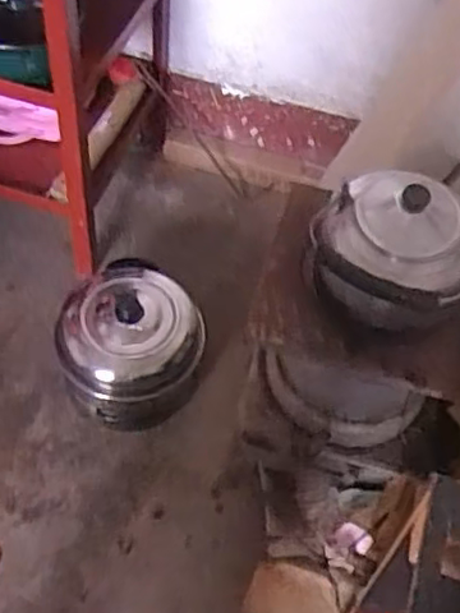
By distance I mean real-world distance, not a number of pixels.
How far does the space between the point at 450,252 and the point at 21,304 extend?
1.020 meters

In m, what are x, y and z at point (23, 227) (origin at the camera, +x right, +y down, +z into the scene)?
(-0.477, -0.183, 1.796)

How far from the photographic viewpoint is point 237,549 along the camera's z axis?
147.7 cm

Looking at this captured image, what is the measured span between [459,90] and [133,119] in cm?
90.1

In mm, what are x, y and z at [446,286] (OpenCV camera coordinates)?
(294, -29, 1081)

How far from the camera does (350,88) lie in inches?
65.76

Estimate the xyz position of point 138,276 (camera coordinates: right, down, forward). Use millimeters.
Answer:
(-177, -60, 1519)

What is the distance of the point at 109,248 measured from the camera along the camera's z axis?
180.2 cm

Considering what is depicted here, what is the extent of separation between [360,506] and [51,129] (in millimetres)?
963

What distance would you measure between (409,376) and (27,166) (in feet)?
2.855

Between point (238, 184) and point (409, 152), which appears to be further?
point (238, 184)

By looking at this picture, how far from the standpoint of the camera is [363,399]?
1.349m

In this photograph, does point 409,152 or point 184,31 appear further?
point 184,31

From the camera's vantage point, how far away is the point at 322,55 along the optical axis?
64.57 inches

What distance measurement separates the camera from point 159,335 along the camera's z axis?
58.20 inches

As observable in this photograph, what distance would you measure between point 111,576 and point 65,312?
19.93 inches

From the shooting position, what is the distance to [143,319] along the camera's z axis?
148.6 cm

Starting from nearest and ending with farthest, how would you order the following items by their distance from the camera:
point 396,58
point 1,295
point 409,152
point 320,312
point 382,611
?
1. point 382,611
2. point 320,312
3. point 409,152
4. point 396,58
5. point 1,295

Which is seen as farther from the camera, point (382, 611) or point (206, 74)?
point (206, 74)

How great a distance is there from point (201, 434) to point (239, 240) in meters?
0.498

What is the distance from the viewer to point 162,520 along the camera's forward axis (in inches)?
58.90

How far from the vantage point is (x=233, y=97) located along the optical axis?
1798mm

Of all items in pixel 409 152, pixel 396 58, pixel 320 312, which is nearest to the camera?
pixel 320 312
